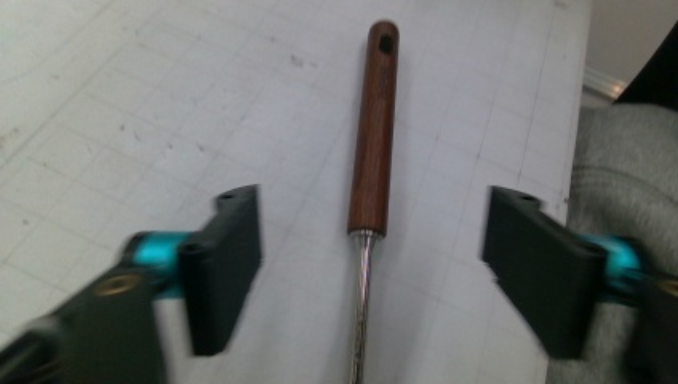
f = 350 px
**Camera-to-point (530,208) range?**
Its depth is about 8.6 cm.

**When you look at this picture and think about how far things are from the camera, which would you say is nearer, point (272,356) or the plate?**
I can't spot any plate.

